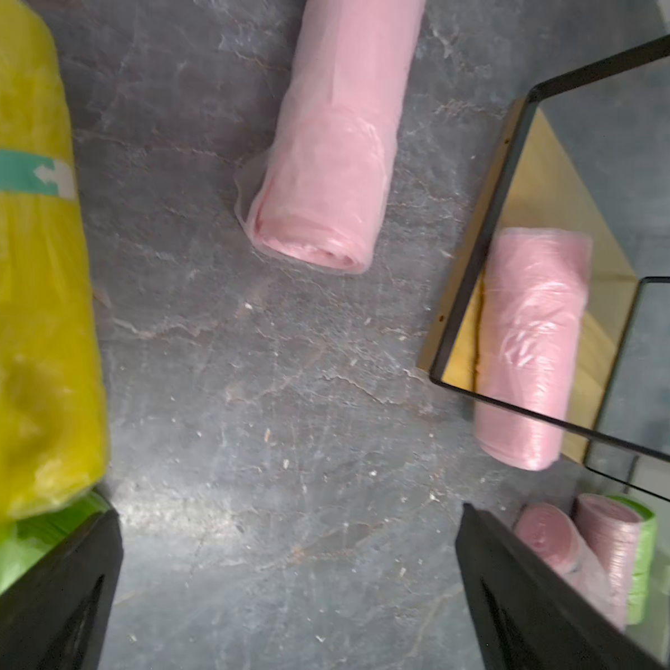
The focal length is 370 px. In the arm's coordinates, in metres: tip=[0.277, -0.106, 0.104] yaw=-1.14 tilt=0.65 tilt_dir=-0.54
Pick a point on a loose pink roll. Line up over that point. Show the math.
Loose pink roll: pixel (327, 173)
Where the gripper would land: (176, 419)
Offset right in the image ≈ 0.050 m
Offset up in the image ≈ 0.099 m
Image right, in the arm's axes = (cos(yaw), sin(yaw)) = (cos(-1.14), sin(-1.14)) = (0.418, -0.909)
Image up, in the arm's axes = (-sin(yaw), cos(yaw)) = (0.909, 0.418)
Move = offset right · image right + offset up · image up = 0.050 · (0.418, -0.909) + 0.099 · (0.909, 0.418) = (0.111, -0.004) m
Goal = tip + move = (0.277, -0.106) + (0.111, -0.004) = (0.388, -0.110) m
Distance to move = √(0.111² + (-0.004)²) = 0.111 m
Already lined up (within 0.02 m)? 0.111 ≥ 0.02, so no
